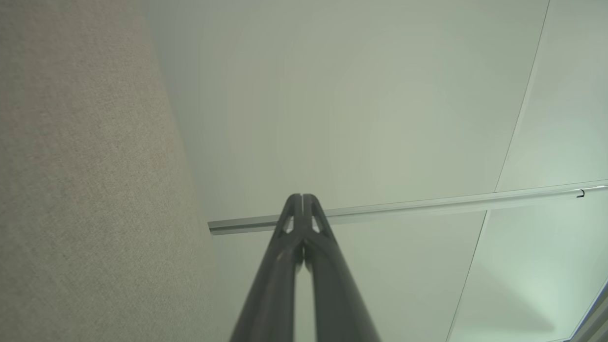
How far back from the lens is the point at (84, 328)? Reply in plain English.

16.2 centimeters or so.

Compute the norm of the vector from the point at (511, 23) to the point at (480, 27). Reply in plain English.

Looks like 6.7 centimeters.

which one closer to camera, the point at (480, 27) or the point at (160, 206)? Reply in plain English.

Looks like the point at (160, 206).

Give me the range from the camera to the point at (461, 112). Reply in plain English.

Maybe 55.3 centimeters.

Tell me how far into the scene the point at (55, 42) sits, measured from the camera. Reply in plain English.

The point at (55, 42) sits about 15.7 centimeters away.

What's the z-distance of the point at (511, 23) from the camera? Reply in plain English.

I'd estimate 46.9 centimeters.

